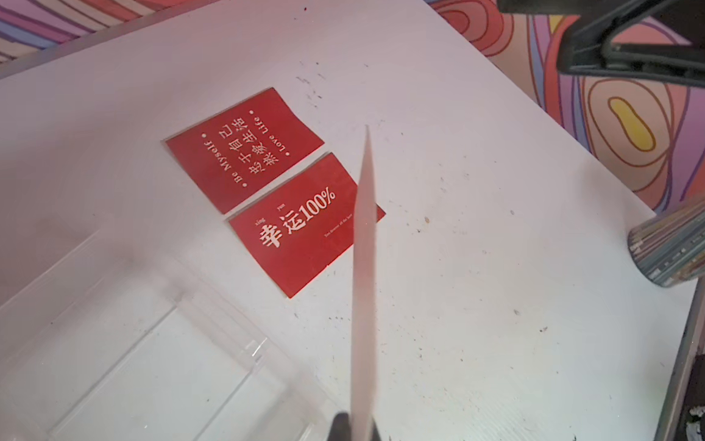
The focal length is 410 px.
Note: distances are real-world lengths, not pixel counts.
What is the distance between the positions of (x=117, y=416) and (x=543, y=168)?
562 mm

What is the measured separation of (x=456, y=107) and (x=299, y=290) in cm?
34.8

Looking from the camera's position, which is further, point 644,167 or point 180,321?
point 644,167

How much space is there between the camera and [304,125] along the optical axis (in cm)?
48.3

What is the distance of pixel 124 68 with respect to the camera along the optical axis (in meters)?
0.441

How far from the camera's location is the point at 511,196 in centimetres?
53.6

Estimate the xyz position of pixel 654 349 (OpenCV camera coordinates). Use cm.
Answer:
(36.4, 14.5, 50.0)

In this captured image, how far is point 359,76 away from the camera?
0.548 m

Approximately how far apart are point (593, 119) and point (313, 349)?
0.573m

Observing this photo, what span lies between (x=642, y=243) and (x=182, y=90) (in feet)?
1.988

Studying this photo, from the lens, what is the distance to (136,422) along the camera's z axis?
12.15 inches

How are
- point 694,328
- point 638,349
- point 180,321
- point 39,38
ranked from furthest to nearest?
point 694,328, point 638,349, point 39,38, point 180,321

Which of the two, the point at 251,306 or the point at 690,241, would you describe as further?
the point at 690,241

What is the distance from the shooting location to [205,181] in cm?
41.2

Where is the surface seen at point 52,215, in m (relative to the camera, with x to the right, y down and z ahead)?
(-0.261, -0.005, 0.353)

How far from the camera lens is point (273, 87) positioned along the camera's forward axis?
1.620ft

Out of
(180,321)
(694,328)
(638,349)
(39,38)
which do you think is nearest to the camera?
(180,321)

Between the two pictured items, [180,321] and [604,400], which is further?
[604,400]

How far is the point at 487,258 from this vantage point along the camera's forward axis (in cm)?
48.1

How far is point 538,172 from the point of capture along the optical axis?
1.881 feet

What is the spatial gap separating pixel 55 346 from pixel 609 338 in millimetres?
554

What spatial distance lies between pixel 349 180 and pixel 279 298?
154mm

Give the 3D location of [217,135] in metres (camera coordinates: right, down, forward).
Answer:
(-0.146, -0.087, 0.439)
